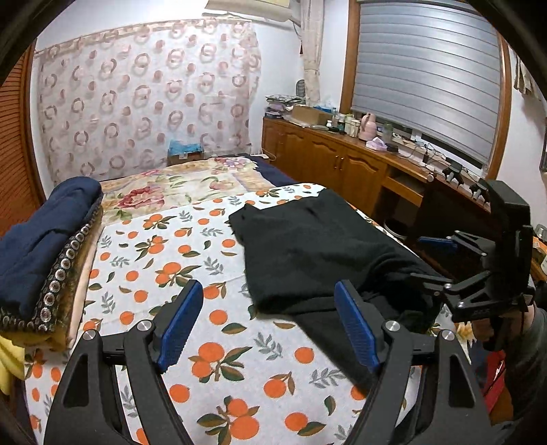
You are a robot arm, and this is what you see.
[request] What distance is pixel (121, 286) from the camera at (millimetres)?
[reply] 225 mm.
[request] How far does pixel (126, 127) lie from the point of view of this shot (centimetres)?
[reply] It's 136.9 cm away.
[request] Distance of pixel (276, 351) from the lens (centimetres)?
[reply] It's 19.2 cm away.
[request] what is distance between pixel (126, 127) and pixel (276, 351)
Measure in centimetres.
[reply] Around 199.7 cm, point to point.
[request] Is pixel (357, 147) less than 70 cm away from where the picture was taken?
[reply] No.
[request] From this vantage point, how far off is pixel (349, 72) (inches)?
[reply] Maybe 55.7 in.
